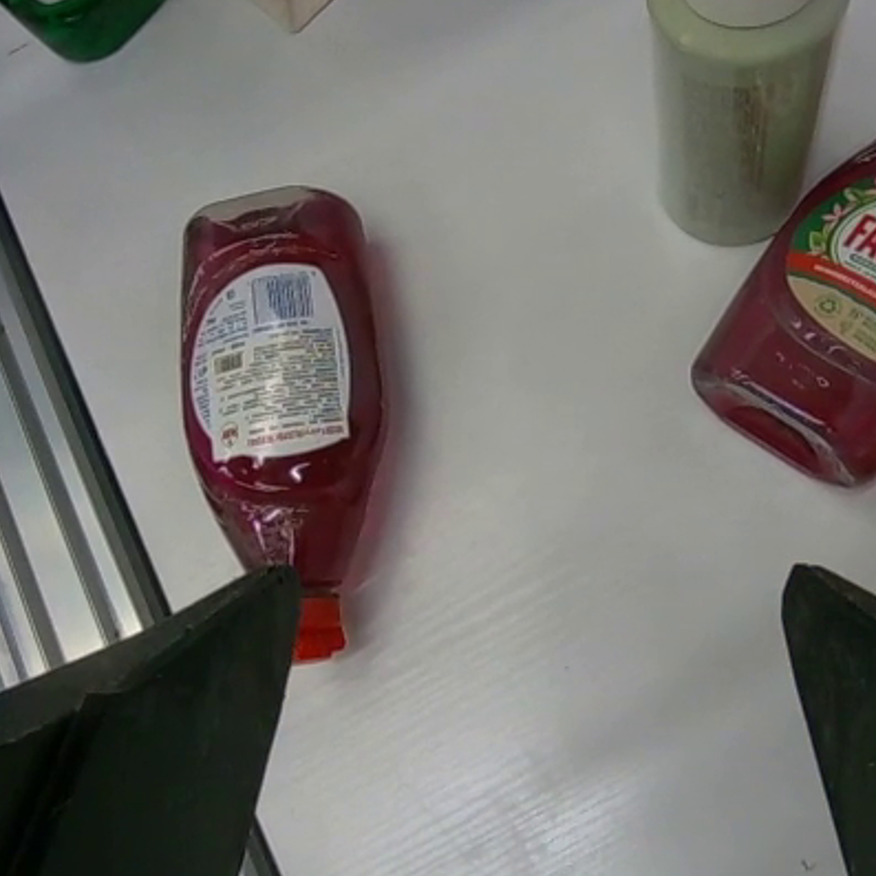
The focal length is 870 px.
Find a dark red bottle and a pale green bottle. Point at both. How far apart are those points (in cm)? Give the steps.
Dark red bottle: pixel (272, 378), depth ≈ 35.9 cm
Pale green bottle: pixel (738, 91), depth ≈ 29.8 cm
Difference across the image ≈ 20.3 cm
Depth difference = 35.9 - 29.8 = 6.1 cm
Total distance = sqrt(difference across the image^2 + depth difference^2) = sqrt(20.3^2 + 6.1^2) = 21.2 cm
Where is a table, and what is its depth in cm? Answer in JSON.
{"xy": [539, 490], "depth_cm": 37.7}
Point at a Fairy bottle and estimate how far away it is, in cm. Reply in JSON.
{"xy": [870, 312], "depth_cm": 32.6}
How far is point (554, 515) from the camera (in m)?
0.373
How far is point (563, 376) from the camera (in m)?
0.390
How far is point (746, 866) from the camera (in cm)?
32.5
